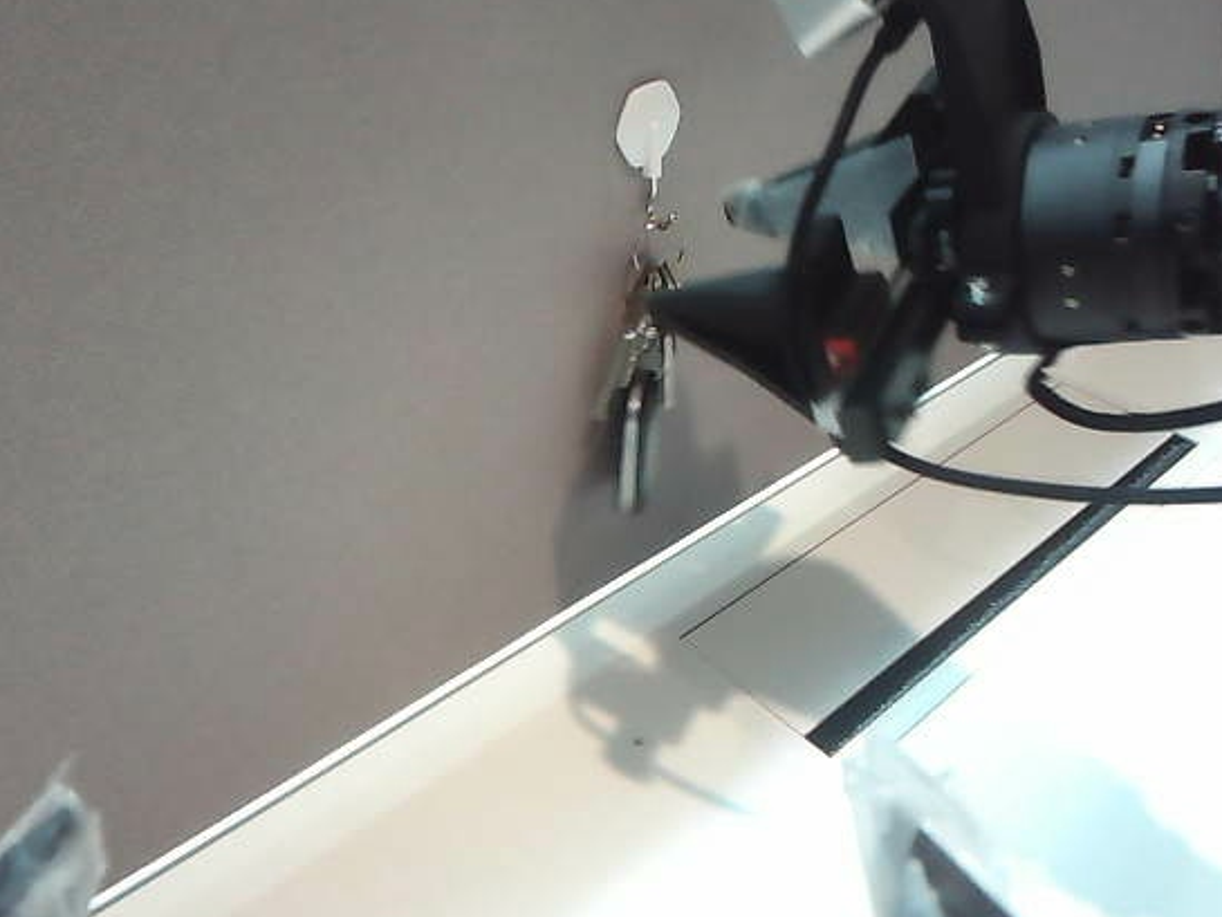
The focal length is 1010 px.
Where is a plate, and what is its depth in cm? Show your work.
Pixel: (646, 124)
Opposite edges: (631, 166), (663, 80)
Size in the image = √((663 - 631)² + (166 - 80)²) = 92 px
Actual size ≈ 3.2 cm
Distance = focal length × actual size / size in the image = 1010 × 3.2 / 92 = 35.1 cm
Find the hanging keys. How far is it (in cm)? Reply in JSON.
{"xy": [637, 380], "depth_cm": 43.9}
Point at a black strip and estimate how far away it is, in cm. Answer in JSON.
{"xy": [1003, 606], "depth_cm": 52.2}
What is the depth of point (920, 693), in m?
0.476
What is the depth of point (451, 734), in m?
0.457
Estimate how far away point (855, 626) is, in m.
0.509
